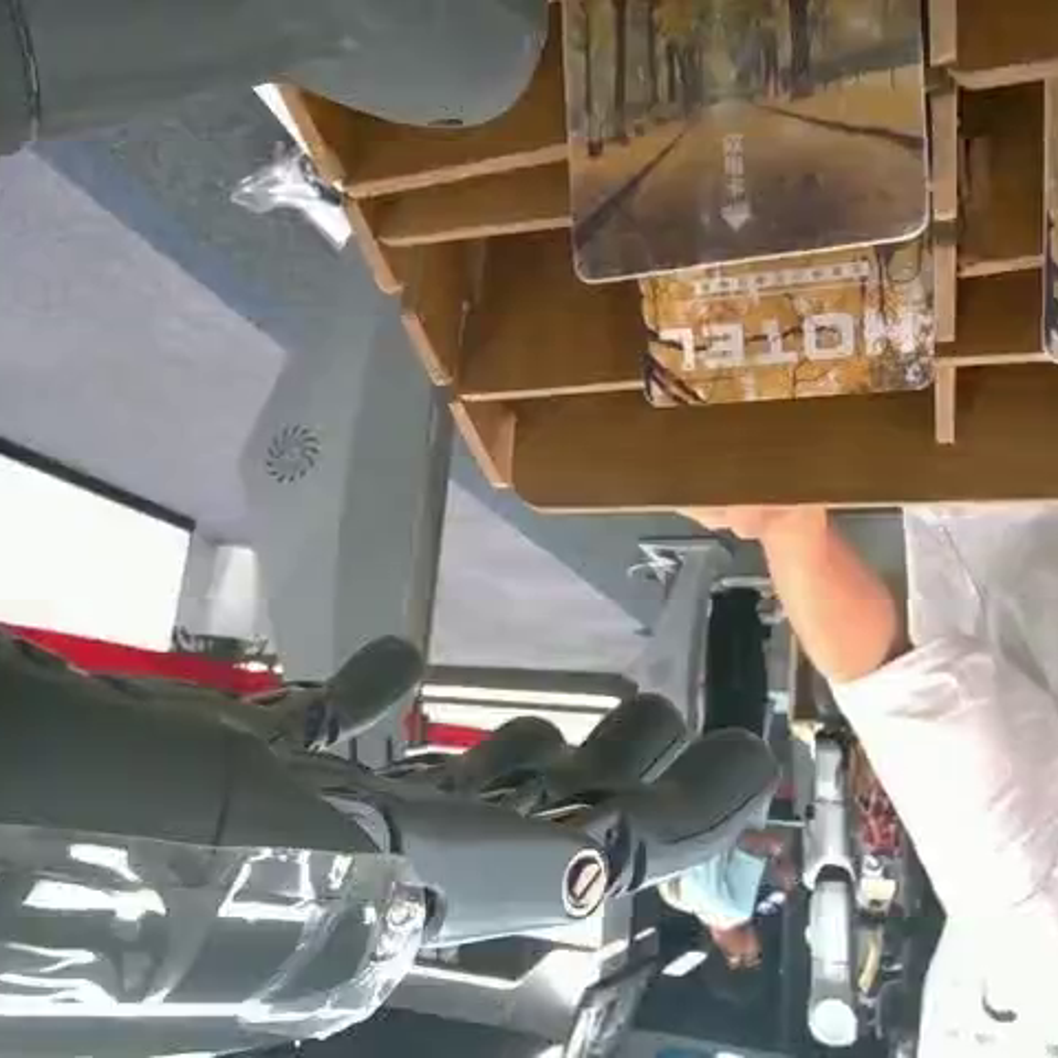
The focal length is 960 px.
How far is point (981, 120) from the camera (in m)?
0.162
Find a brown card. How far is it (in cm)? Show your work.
Position in the image: (743, 100)
Edges: (570, 141), (924, 130)
Span in the image = sqrt((924 - 570)^2 + (141 - 130)^2) = 354 px
True span: about 5.5 cm
Depth = focal length * true span / span in the image = 960 * 5.5 / 354 = 14.9 cm
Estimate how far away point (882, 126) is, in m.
0.140
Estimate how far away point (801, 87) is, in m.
0.144
